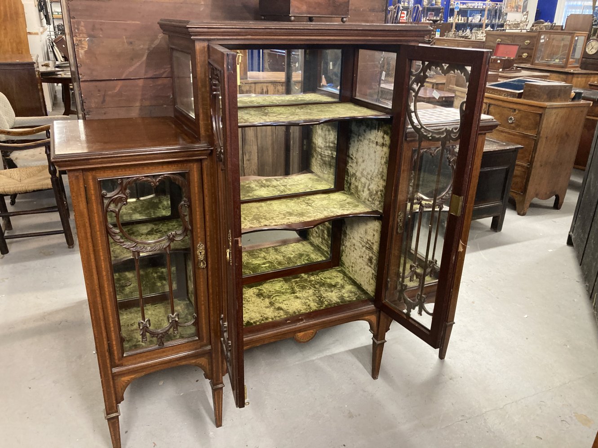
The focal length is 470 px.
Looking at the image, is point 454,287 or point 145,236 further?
point 454,287

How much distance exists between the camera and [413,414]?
6.74 ft

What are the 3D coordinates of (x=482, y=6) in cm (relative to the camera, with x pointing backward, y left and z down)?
(-1052, -411, -488)

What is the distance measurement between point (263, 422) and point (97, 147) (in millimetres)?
1292

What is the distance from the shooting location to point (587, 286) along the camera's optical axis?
3059 mm

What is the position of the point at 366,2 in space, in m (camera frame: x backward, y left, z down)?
(-2.28, -0.33, -1.08)

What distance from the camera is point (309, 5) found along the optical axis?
1719 mm

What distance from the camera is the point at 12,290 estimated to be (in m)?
2.87

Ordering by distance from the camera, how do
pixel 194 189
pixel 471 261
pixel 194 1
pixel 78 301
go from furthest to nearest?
pixel 471 261 > pixel 78 301 > pixel 194 1 > pixel 194 189

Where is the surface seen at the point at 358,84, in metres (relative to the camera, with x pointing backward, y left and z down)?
(-2.12, -0.27, -0.63)

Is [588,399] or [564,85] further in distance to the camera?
[564,85]

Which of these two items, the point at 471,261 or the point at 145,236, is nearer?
the point at 145,236

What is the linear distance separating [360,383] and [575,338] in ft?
4.28

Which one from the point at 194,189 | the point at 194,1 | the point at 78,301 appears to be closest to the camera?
the point at 194,189

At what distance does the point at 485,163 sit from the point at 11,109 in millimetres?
3864

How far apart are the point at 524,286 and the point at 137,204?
8.43 ft

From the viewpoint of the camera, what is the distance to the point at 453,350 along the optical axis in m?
2.49

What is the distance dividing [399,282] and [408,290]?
62mm

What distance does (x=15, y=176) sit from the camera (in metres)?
3.24

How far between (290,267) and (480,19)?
1019 cm

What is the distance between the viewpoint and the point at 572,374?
7.63 feet

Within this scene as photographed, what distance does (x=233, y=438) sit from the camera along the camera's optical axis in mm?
1906

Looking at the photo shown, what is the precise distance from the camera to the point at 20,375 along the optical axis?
2.20 meters
